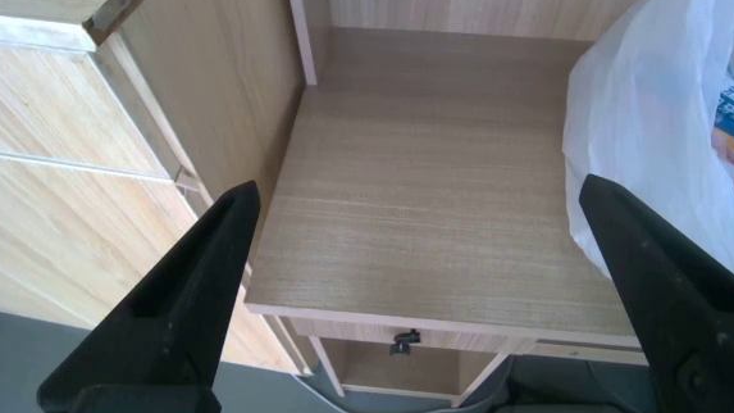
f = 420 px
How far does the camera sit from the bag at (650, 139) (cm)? 36.3
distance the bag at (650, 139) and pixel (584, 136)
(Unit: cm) 8.7
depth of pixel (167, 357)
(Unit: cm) 7.7
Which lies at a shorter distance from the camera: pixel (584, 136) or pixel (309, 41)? pixel (584, 136)
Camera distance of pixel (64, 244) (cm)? 52.8
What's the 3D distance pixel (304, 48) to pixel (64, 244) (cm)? 38.6
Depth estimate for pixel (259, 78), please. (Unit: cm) 47.0
